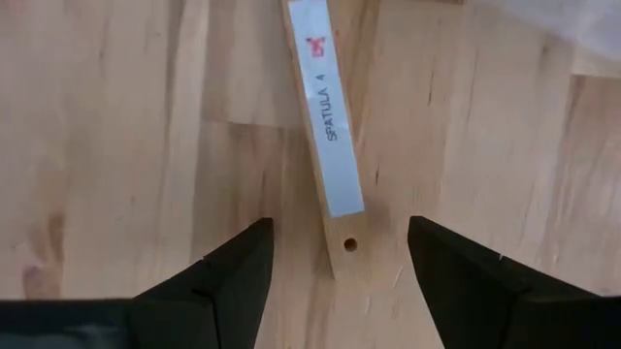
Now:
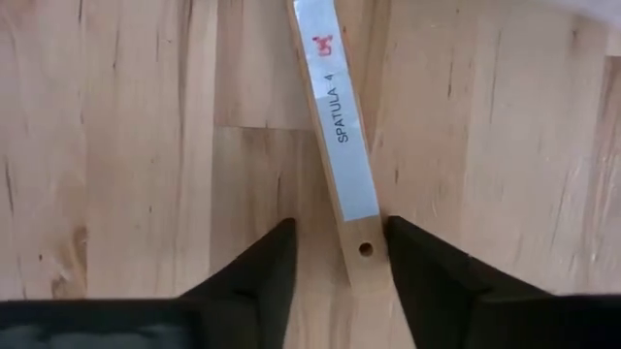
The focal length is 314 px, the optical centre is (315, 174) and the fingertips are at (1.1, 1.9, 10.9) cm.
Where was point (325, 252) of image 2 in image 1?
[307, 248]
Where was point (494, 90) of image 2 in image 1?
[471, 101]
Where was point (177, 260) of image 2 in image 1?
[157, 253]
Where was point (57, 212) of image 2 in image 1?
[36, 203]
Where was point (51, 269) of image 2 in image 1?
[25, 259]
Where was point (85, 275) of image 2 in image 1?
[61, 265]
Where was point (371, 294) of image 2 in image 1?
[353, 288]
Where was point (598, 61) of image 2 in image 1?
[564, 79]
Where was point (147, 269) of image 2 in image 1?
[126, 261]
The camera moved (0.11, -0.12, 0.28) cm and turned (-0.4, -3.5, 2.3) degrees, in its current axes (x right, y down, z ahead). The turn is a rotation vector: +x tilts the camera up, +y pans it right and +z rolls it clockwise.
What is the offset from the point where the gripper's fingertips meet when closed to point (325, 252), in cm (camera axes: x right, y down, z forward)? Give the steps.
Same point in image 1: (307, 248)
Lens distortion: small
Corrected for the turn = (307, 248) rotated by (0.4, 3.5, -2.3) degrees = (329, 246)
Disparity in y = 246 − 252 = -6 px, too small to triangulate
Estimated depth ≈ 10.3 cm
Right of the camera = (x − centre x) × depth / focal length = (325 − 315) × 10.3 / 314 = 0.3 cm
Down from the camera = (y − centre y) × depth / focal length = (252 − 174) × 10.3 / 314 = 2.6 cm
Offset = (right, down, depth) − fingertips = (0.3, 2.6, 10.3) − (1.1, 1.9, 10.9) = (-0.8, 0.7, -0.6) cm
Between the fingers? yes
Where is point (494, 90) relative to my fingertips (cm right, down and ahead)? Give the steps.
Same point in image 1: (471, 101)
Lens distortion: small
Corrected for the turn = (471, 101) rotated by (0.4, 3.5, -2.3) degrees = (493, 89)
Disparity in x = 493 − 494 = -1 px, too small to triangulate
Estimated depth ≈ 9.8 cm
Right of the camera = (x − centre x) × depth / focal length = (494 − 315) × 9.8 / 314 = 5.6 cm
Down from the camera = (y − centre y) × depth / focal length = (90 − 174) × 9.8 / 314 = -2.6 cm
Offset = (right, down, depth) − fingertips = (5.6, -2.6, 9.8) − (1.1, 1.9, 10.9) = (4.5, -4.5, -1.1) cm
Between the fingers? no
